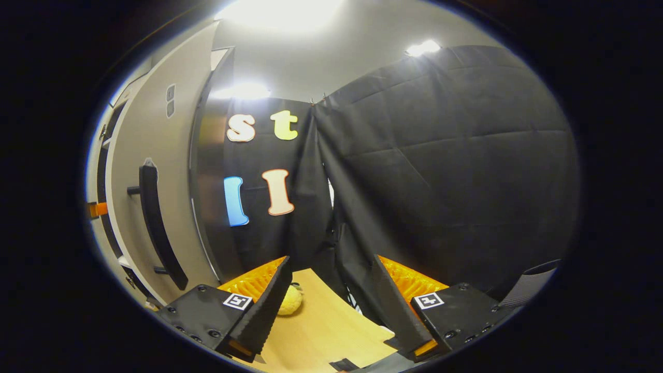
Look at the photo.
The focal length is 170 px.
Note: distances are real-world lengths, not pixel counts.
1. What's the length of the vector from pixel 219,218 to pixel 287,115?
95.5 centimeters.
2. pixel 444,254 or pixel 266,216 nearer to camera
Pixel 444,254.
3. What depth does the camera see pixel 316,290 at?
63.8 centimeters.
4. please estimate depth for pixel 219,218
40.0 centimeters.
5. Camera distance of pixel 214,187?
39.5 centimeters.
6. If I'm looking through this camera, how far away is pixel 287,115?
104.2 centimeters.
